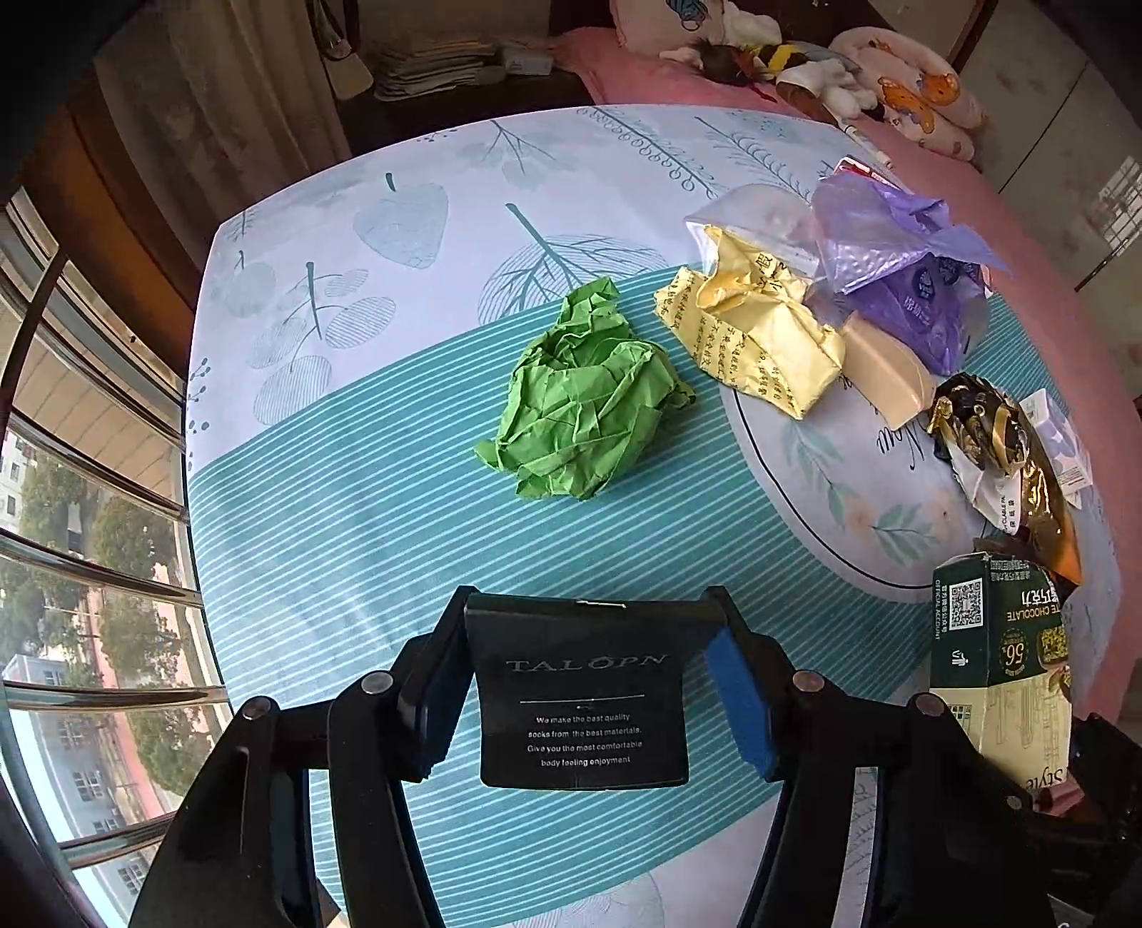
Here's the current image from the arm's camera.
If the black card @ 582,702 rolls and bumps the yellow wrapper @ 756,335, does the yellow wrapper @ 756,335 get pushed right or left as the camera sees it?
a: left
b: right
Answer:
b
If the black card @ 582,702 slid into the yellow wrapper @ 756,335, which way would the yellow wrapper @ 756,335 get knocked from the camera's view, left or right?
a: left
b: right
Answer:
b
